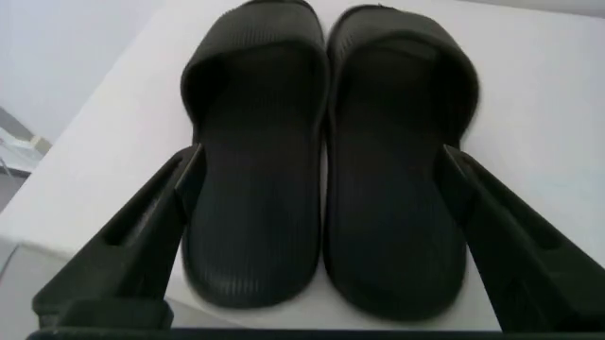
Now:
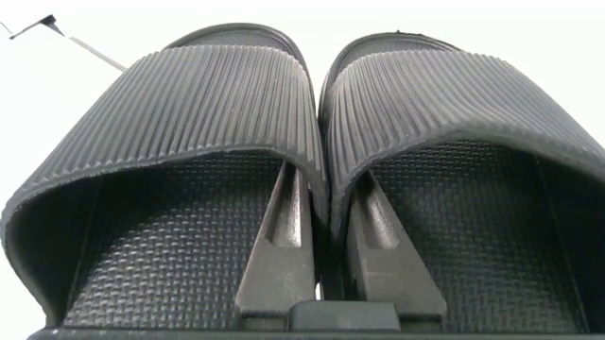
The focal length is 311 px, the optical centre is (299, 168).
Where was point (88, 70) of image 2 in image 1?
out of view
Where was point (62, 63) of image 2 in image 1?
out of view
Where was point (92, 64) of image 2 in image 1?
out of view
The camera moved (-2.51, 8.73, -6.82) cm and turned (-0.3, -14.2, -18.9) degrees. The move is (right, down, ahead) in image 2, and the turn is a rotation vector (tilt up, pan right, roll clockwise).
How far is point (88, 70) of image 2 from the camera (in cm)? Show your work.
Match in image 1: out of view, so can't triangulate
Depth by eye ≈ 155.0 cm
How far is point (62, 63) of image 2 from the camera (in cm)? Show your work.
Match in image 1: out of view, so can't triangulate
Depth by eye ≈ 158.7 cm
